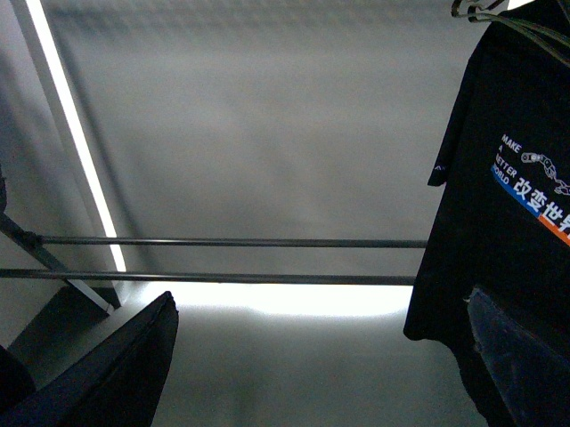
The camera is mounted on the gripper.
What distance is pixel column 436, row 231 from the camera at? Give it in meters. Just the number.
0.770

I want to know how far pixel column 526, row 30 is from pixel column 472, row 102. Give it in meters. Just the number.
0.195

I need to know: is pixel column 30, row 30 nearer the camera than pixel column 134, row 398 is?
no

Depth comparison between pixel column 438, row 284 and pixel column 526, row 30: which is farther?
pixel column 438, row 284

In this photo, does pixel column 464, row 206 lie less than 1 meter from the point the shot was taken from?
yes

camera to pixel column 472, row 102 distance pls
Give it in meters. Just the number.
0.621

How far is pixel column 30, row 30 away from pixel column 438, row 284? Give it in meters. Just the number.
1.399

